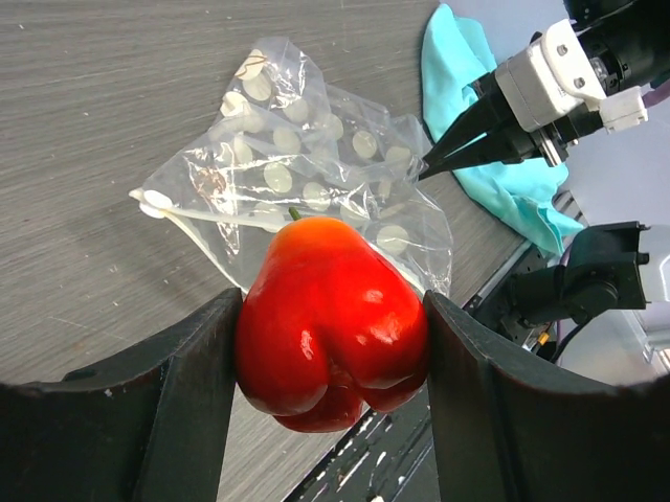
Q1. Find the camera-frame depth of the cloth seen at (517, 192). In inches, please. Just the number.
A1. 21.2

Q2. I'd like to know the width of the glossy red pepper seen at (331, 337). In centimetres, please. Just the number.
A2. 5.6

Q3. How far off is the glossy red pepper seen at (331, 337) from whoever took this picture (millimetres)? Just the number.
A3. 112

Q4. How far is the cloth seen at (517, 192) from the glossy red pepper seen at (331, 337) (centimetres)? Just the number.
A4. 50.1

